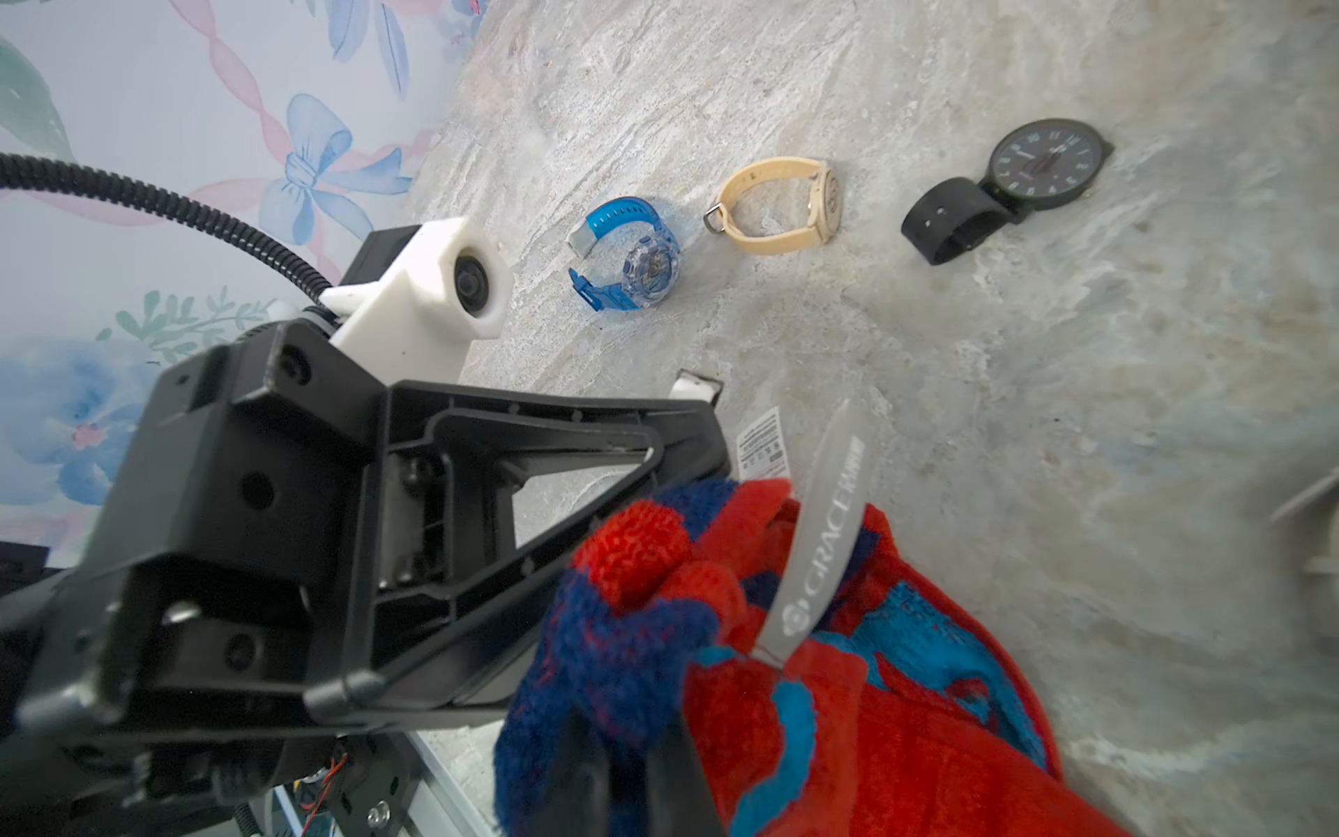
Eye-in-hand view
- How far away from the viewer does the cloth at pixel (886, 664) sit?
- 7.3 inches
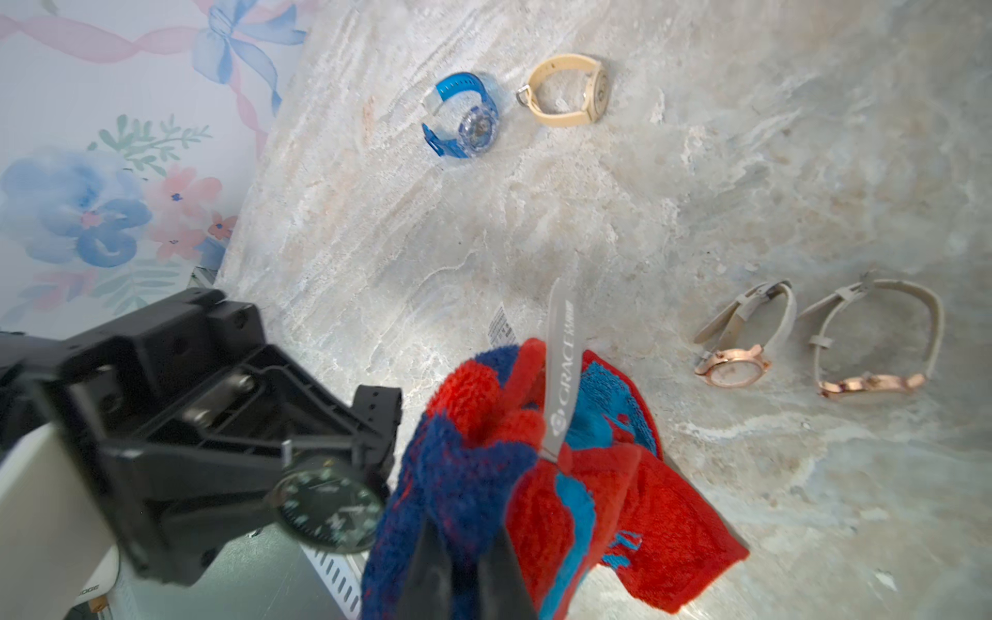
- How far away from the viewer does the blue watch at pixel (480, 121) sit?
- 12.1 inches
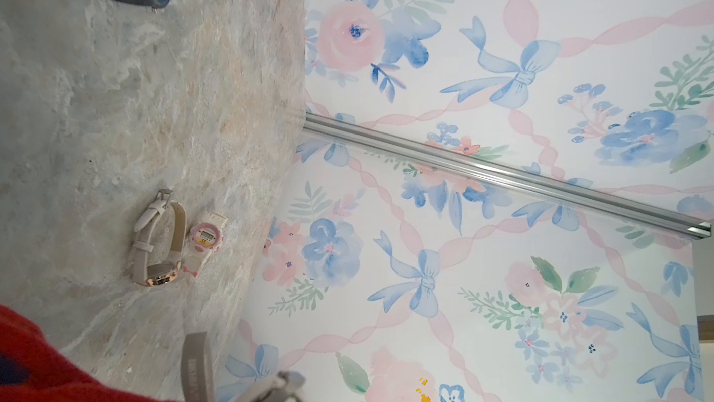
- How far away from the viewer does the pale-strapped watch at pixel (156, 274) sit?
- 10.2 inches
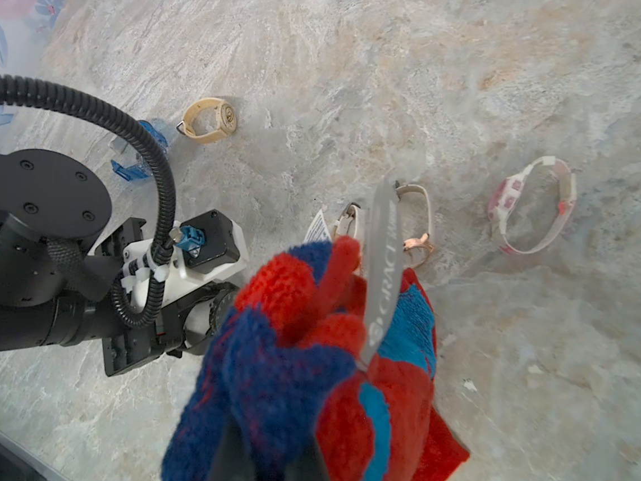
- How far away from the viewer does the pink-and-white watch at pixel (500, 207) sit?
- 10.7 inches
